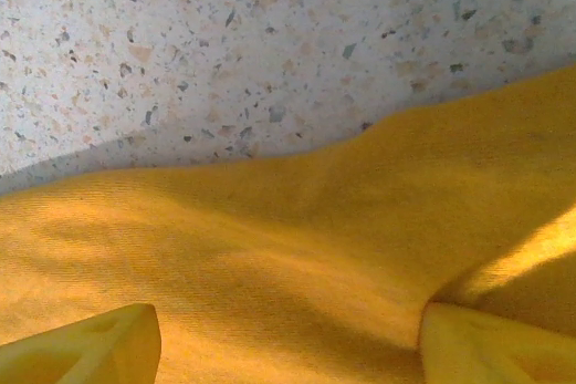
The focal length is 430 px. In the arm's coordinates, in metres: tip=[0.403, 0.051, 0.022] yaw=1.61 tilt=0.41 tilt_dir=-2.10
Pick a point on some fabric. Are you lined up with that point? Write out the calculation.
Fabric: pixel (290, 271)
Spot straight below the gripper: (301, 307)
Gap right in the image: about -0.003 m
Gap up in the image: about 0.008 m
Image right, in the arm's axes = (cos(yaw), sin(yaw)) = (cos(1.61), sin(1.61)) = (-0.039, 0.999)
Image up, in the arm's axes = (-sin(yaw), cos(yaw)) = (-0.999, -0.039)
Move = gap right * image right + gap up * image up = -0.003 * (-0.039, 0.999) + 0.008 * (-0.999, -0.039) = (-0.008, -0.003) m
Target = tip + move = (0.403, 0.051) + (-0.008, -0.003) = (0.395, 0.048) m
Length of the move = sqrt((-0.008)^2 + (-0.003)^2) = 0.009 m
Lined up (within 0.02 m)? 0.009 < 0.02, so yes
